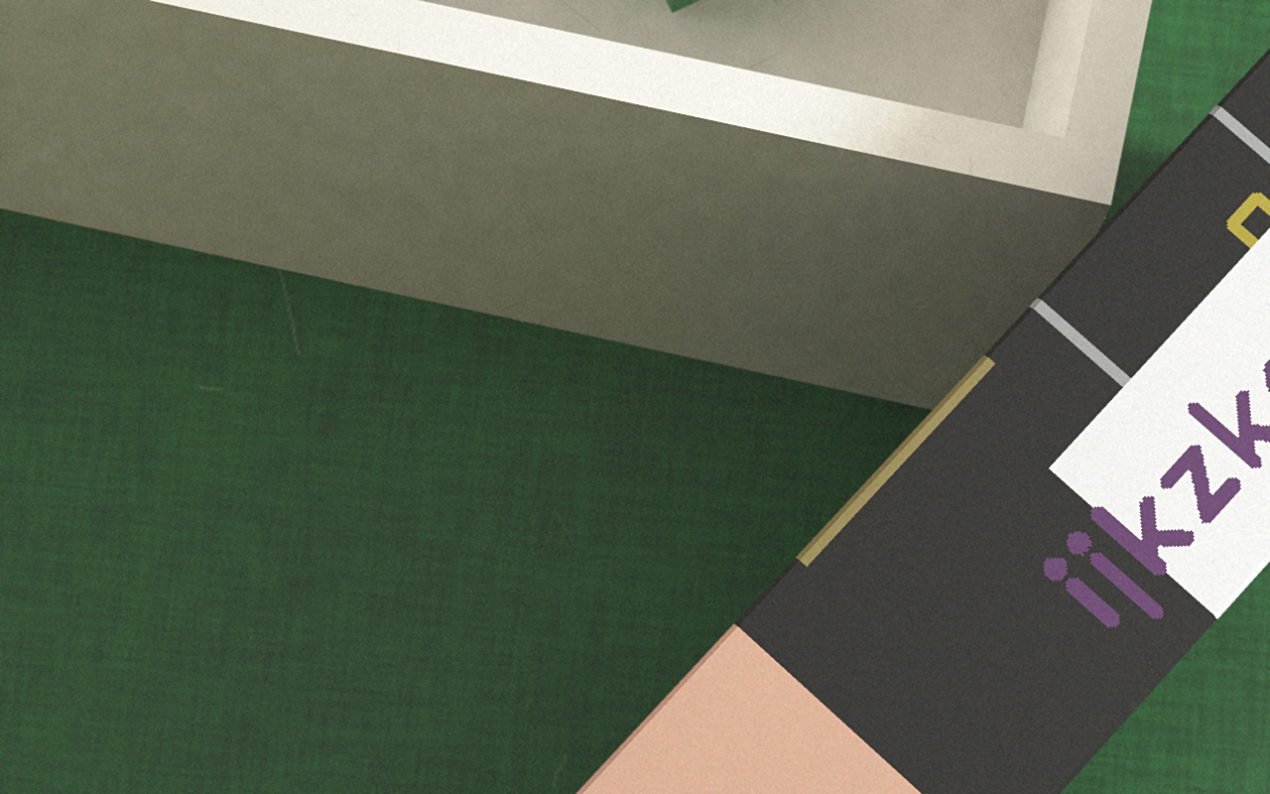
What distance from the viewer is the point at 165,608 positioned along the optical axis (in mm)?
763

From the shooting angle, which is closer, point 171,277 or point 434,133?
point 434,133

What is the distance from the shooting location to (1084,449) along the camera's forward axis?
1.858 ft

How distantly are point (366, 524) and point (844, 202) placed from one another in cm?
16.9

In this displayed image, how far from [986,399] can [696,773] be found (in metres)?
0.074

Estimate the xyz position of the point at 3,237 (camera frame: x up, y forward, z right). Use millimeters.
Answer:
(34, 781, -135)

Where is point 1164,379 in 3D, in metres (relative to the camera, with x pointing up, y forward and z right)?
(0.003, 0.569, 0.082)

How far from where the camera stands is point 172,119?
2.242ft

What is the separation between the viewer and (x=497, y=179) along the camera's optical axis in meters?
0.674

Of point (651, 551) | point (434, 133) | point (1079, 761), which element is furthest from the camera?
point (651, 551)

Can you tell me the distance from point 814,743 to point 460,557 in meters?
0.220

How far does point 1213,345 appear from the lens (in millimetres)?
570

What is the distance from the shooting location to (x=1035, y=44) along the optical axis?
2.585 feet

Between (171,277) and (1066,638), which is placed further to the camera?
(171,277)

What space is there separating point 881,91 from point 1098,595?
0.245 meters

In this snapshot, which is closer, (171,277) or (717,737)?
(717,737)

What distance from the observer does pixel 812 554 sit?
1.845ft

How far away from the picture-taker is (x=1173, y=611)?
0.561 m

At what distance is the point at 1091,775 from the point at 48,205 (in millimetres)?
248

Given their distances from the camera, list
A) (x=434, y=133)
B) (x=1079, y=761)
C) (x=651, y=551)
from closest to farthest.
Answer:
(x=1079, y=761)
(x=434, y=133)
(x=651, y=551)

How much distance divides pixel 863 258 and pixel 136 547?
0.183 meters

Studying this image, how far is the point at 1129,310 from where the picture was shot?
0.571m

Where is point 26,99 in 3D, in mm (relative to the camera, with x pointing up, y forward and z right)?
(56, 693, -115)
